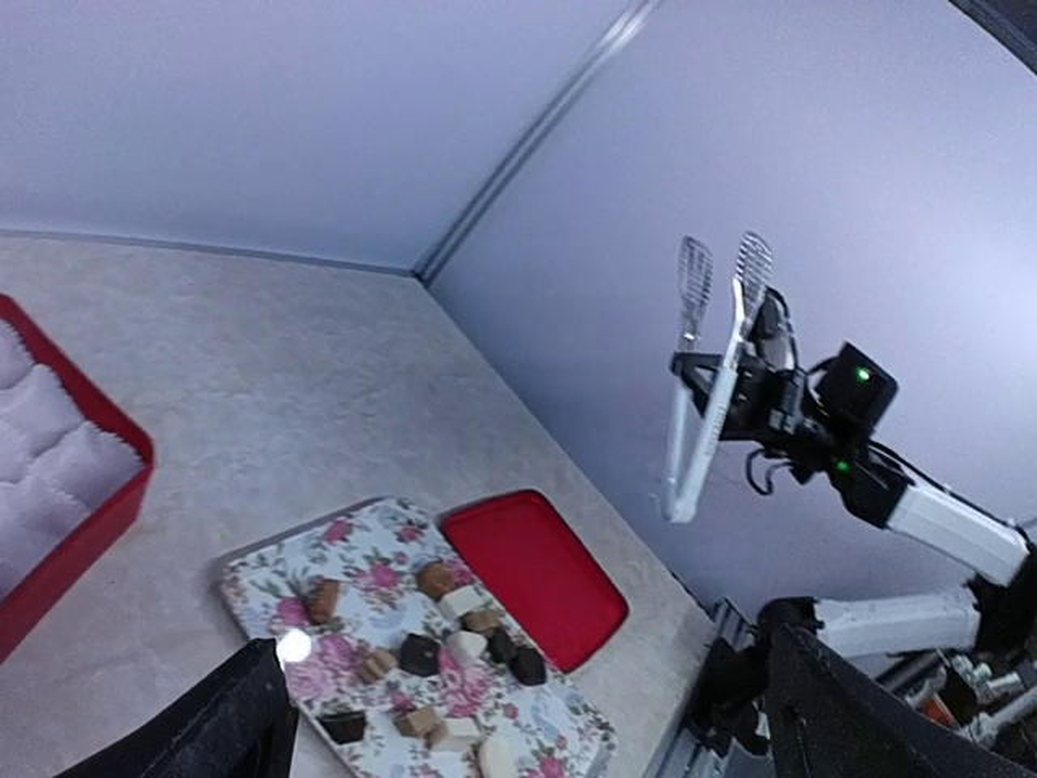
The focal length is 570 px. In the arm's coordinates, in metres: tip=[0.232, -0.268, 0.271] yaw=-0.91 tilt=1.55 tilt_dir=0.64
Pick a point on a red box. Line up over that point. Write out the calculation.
Red box: pixel (76, 551)
Where the gripper would land: below the image
Gap right in the image ≈ -0.131 m
Gap up in the image ≈ 0.108 m
Image right, in the arm's axes = (cos(yaw), sin(yaw)) = (cos(-0.91), sin(-0.91)) = (0.614, -0.790)
Image up, in the arm's axes = (-sin(yaw), cos(yaw)) = (0.790, 0.614)
Move = gap right × image right + gap up × image up = -0.131 × (0.614, -0.790) + 0.108 × (0.790, 0.614) = (0.005, 0.170) m
New position = tip + move = (0.232, -0.268) + (0.005, 0.170) = (0.237, -0.098) m
Length of the move = √(0.005² + 0.170²) = 0.170 m
Lined up before moving (within 0.02 m)? 0.170 ≥ 0.02, so no
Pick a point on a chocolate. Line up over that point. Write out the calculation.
Chocolate: pixel (418, 652)
Where the gripper would land: below the image
Gap right in the image ≈ 0.092 m
Gap up in the image ≈ 0.184 m
Image right, in the arm's axes = (cos(yaw), sin(yaw)) = (cos(-0.91), sin(-0.91)) = (0.614, -0.790)
Image up, in the arm's axes = (-sin(yaw), cos(yaw)) = (0.790, 0.614)
Move = gap right × image right + gap up × image up = 0.092 × (0.614, -0.790) + 0.184 × (0.790, 0.614) = (0.202, 0.040) m
New position = tip + move = (0.232, -0.268) + (0.202, 0.040) = (0.434, -0.228) m
Length of the move = √(0.202² + 0.040²) = 0.206 m
Lined up before moving (within 0.02 m)? 0.206 ≥ 0.02, so no
